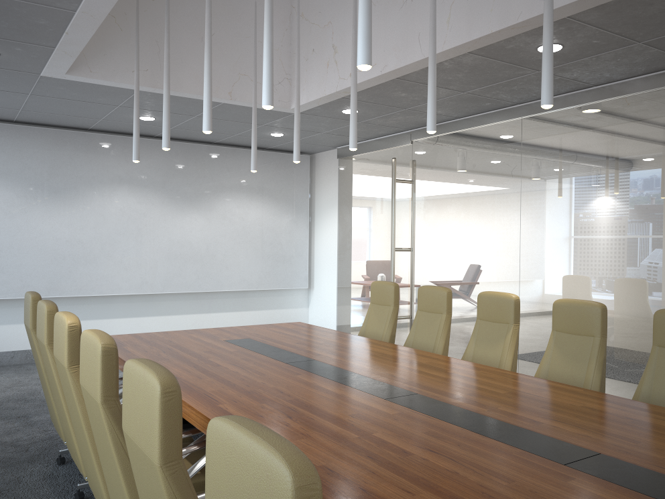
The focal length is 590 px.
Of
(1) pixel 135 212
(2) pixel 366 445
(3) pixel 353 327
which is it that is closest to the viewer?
(2) pixel 366 445

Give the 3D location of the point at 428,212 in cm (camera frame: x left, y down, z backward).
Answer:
(-138, -53, -849)

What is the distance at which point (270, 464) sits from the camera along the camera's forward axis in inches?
45.4

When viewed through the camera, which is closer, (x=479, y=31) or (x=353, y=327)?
(x=479, y=31)

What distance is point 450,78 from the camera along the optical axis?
6.05 metres

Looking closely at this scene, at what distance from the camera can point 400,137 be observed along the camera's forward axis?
29.5ft

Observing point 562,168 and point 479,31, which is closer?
point 479,31

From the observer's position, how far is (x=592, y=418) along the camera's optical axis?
125 inches

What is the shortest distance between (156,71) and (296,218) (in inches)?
189

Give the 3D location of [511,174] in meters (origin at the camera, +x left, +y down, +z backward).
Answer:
(-2.18, -0.91, -7.25)

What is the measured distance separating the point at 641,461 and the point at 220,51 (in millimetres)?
6050

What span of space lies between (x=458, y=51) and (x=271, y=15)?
85.7 inches

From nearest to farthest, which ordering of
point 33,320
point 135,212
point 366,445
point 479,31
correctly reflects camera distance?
1. point 366,445
2. point 33,320
3. point 479,31
4. point 135,212

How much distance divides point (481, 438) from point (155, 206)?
305 inches

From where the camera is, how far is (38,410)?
635cm

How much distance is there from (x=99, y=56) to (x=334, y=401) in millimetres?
4690

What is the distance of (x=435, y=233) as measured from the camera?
837 centimetres

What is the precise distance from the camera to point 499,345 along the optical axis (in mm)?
5047

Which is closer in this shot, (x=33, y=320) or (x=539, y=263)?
(x=33, y=320)

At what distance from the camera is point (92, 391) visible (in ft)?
8.29

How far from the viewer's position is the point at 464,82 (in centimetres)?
616

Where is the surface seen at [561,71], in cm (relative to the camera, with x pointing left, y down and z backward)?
(-222, -172, -574)

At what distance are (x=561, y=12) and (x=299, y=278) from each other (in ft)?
24.4
